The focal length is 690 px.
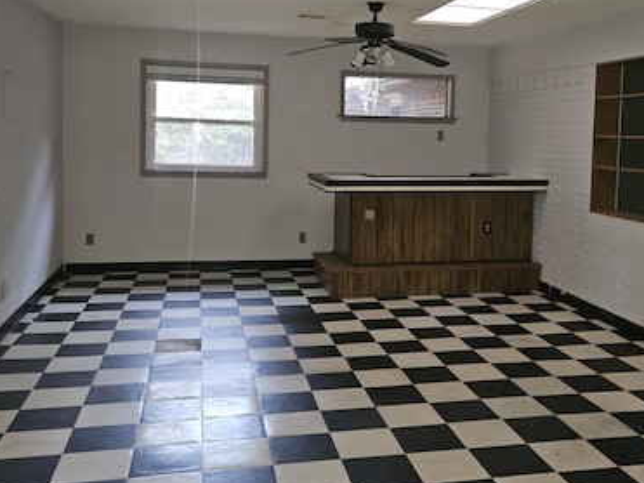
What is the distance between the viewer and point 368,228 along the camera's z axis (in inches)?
253

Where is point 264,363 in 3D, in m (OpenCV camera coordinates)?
(-0.35, 0.77, 4.51)

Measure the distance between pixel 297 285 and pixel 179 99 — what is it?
2.35 metres

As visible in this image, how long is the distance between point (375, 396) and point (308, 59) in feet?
14.8

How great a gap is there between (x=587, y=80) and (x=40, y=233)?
4.94m

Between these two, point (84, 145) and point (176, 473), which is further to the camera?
point (84, 145)

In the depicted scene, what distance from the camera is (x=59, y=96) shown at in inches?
276

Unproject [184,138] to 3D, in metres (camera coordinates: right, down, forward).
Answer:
(-1.43, -1.10, 7.38)

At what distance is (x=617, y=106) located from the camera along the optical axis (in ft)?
18.4

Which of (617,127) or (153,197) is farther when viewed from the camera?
(153,197)

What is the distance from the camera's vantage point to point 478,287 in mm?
6514

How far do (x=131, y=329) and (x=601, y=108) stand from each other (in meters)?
4.19

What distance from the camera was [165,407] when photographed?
384 centimetres

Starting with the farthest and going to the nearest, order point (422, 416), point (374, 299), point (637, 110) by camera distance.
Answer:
point (374, 299)
point (637, 110)
point (422, 416)

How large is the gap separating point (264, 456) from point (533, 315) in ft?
10.5

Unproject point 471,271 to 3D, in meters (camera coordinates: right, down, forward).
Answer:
(1.41, 0.28, 6.48)

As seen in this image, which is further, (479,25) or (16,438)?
(479,25)

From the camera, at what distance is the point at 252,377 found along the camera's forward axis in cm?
426

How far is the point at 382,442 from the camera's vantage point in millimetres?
3412

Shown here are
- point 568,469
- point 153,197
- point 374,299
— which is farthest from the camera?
point 153,197

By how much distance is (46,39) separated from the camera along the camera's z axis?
633 centimetres

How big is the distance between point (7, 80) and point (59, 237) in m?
2.32

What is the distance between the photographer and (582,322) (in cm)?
553
